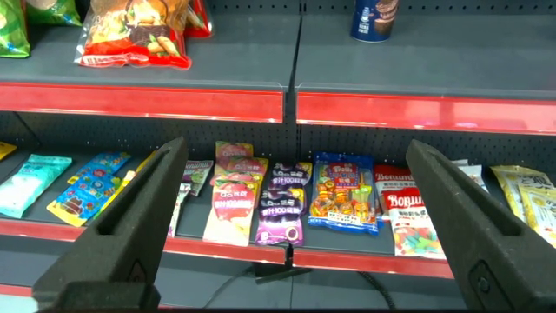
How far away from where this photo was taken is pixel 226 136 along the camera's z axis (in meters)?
0.834

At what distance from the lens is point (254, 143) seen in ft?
2.737

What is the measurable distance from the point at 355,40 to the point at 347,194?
14.35 inches

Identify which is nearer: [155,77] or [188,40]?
[155,77]

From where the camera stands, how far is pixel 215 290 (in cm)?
94.2

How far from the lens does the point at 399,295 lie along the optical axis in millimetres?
938

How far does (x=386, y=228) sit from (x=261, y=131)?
15.98 inches

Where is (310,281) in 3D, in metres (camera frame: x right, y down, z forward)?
(0.097, 0.399, 0.961)

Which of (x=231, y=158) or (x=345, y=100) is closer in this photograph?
(x=345, y=100)

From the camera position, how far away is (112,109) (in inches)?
15.79

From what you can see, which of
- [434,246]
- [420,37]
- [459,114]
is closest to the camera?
[459,114]

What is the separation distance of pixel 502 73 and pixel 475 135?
44.5 centimetres

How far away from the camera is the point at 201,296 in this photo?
3.066ft

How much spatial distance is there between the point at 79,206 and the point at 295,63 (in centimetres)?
65.6

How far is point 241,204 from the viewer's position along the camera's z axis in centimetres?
69.5

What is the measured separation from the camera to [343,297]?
93.1 centimetres

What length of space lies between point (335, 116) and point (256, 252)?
0.406 m

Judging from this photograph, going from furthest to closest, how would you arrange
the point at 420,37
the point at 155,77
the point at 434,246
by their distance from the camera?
the point at 434,246, the point at 420,37, the point at 155,77

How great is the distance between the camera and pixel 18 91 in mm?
419

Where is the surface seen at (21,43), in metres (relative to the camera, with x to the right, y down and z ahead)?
(-0.429, -0.194, 0.472)

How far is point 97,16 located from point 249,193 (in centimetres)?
45.3

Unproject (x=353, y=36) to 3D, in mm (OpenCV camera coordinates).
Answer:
(119, -208, 481)

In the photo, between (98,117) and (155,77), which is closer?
(155,77)
